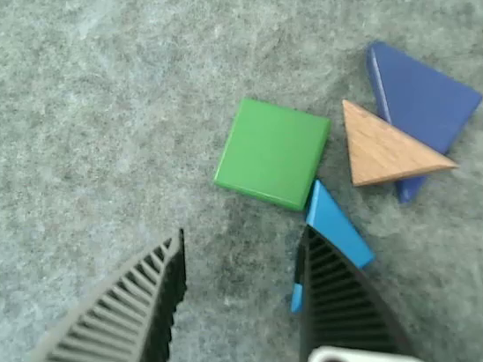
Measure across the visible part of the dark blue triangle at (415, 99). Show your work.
True size ≈ 3.5 cm
Opposite edges: (369, 75), (464, 125)
Size in pixels = √((464 - 369)² + (125 - 75)²) = 107 px
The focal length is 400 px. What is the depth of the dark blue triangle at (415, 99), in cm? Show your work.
Depth = focal length · true size / size in pixels = 400 · 3.5 / 107 = 13.1 cm
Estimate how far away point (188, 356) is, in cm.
13.4
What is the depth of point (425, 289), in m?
0.133
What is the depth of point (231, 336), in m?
0.134
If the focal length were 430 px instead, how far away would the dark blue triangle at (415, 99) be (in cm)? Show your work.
Depth = focal length · true size / size in pixels = 430 · 3.5 / 107 = 14.1 cm
